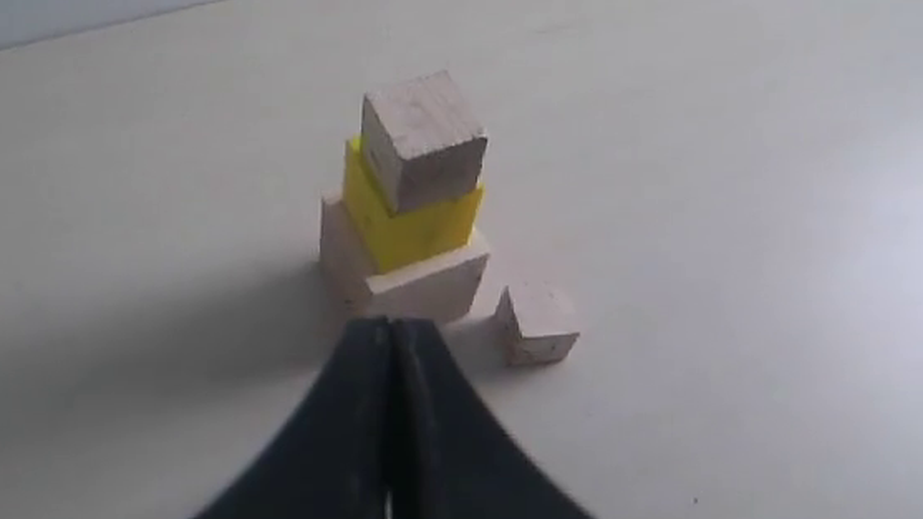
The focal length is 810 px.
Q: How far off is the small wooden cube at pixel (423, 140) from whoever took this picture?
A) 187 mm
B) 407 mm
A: B
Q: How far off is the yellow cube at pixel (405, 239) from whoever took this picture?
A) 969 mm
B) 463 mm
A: B
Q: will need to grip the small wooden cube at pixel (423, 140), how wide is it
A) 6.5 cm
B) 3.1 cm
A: A
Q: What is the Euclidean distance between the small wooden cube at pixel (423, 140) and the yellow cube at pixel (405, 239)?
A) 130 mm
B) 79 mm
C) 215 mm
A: B
